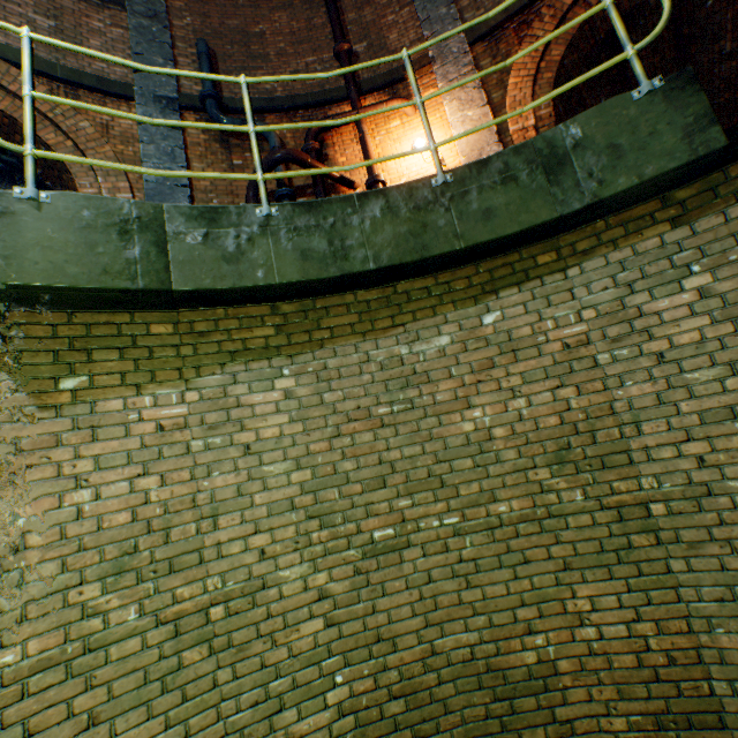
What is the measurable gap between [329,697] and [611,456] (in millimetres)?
2590

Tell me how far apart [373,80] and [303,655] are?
29.5 ft

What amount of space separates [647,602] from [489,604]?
104cm

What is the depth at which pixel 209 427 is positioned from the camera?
8.87 ft

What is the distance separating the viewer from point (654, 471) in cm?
260

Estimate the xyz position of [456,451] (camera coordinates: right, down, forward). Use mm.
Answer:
(688, 652, 2916)

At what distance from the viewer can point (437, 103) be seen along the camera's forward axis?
6.95m

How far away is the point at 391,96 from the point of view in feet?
23.7

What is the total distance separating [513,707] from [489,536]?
111cm

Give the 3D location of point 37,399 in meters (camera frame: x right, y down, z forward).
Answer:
(-2.07, 0.19, 2.30)

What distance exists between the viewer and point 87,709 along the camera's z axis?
2035 mm

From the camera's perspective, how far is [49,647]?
6.66 feet

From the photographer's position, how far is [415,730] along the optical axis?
8.28 feet

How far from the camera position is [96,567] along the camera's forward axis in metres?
2.22

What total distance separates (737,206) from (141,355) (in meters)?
4.23

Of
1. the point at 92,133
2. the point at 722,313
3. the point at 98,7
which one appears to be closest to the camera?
the point at 722,313

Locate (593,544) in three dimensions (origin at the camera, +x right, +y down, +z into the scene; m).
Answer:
(1.61, 1.26, 2.65)

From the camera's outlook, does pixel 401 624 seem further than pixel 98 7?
No

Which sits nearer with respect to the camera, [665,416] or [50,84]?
[665,416]

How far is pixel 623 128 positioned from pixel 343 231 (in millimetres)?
2097

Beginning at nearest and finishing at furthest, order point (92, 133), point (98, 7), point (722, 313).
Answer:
point (722, 313), point (92, 133), point (98, 7)

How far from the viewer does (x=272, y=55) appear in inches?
299

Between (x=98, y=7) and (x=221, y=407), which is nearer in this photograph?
(x=221, y=407)
